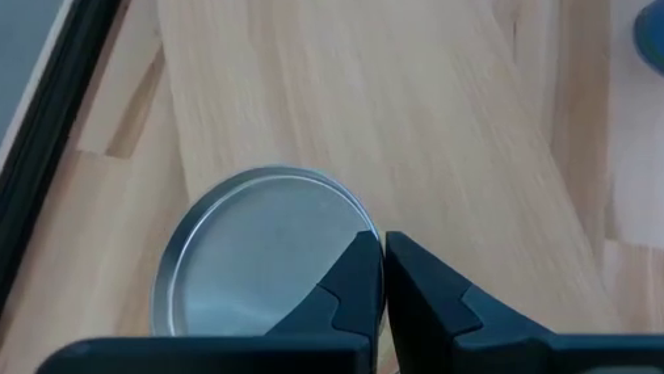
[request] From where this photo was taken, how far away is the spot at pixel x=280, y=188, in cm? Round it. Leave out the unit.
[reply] 13
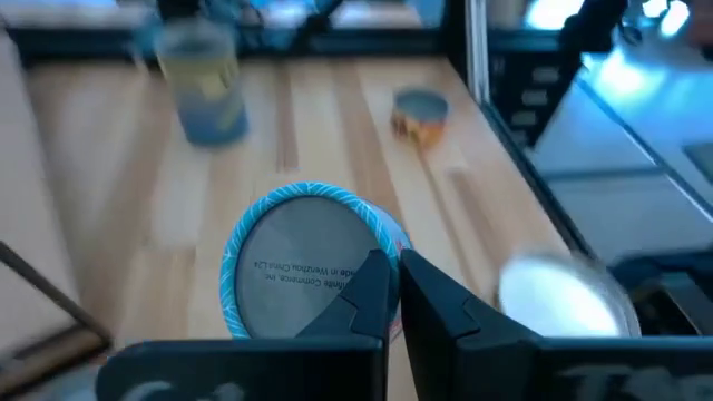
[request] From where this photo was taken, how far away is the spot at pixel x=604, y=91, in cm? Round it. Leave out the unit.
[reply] 204
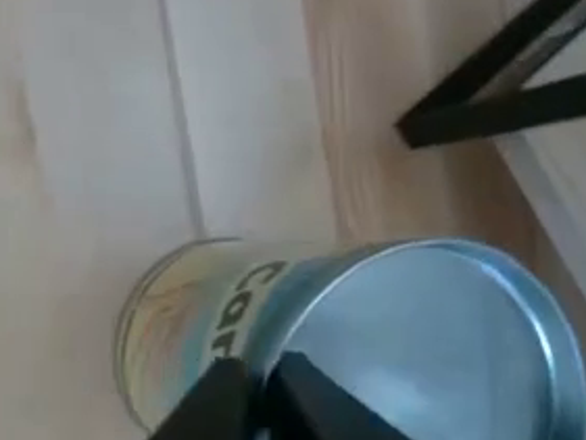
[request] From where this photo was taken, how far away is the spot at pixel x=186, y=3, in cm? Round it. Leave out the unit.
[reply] 18
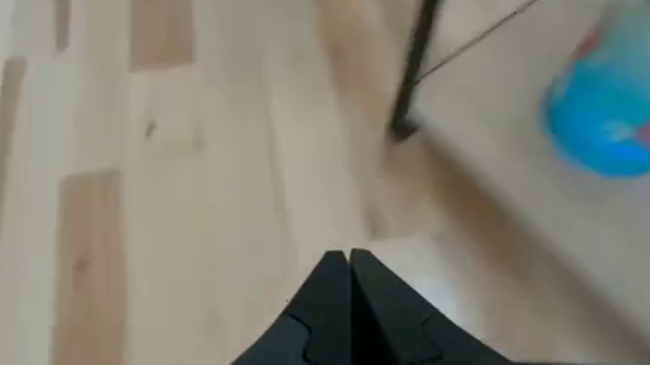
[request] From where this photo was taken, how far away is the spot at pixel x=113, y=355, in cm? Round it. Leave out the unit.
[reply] 24
